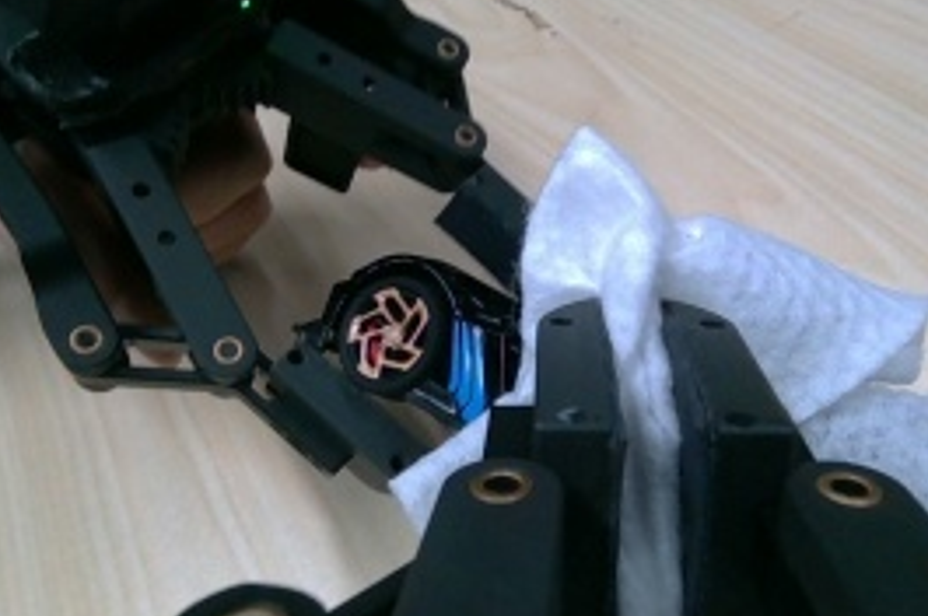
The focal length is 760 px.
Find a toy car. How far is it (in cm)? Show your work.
Location: (414, 327)
Endpoints: (384, 396), (453, 271)
Size in pixels = sqrt((453 - 384)^2 + (396 - 271)^2) = 143 px
Actual size ≈ 2.5 cm
Depth = focal length * actual size / size in pixels = 760 * 2.5 / 143 = 13.3 cm
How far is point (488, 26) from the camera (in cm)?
31.6
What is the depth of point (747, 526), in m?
0.07
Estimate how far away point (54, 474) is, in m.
0.21
